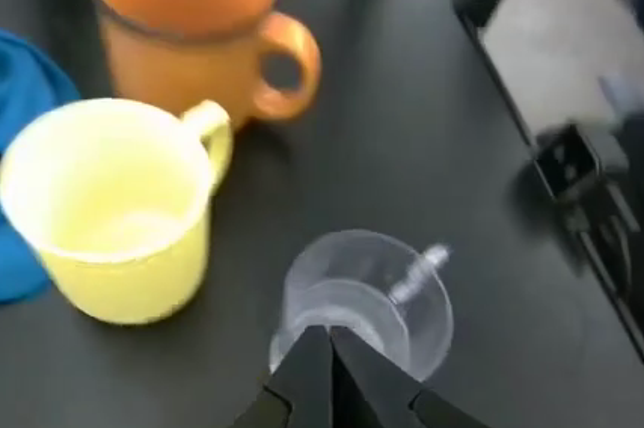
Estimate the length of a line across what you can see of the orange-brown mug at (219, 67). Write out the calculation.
True span: about 12.7 cm
Opposite edges: (108, 57), (318, 76)
Span in the image = sqrt((318 - 108)^2 + (76 - 57)^2) = 211 px
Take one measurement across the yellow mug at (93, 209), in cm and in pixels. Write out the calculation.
True span: about 8.2 cm
Opposite edges: (2, 207), (209, 213)
Span in the image = sqrt((209 - 2)^2 + (213 - 207)^2) = 207 px
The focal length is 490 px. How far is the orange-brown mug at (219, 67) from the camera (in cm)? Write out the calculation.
Distance = focal length * true span / span in the image = 490 * 12.7 / 211 = 29.5 cm
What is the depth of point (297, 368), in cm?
8.2
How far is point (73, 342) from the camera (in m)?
0.263
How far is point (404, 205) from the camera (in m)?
0.334
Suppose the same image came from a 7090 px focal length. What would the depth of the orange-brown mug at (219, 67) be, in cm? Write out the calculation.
Distance = focal length * true span / span in the image = 7090 * 12.7 / 211 = 426.7 cm
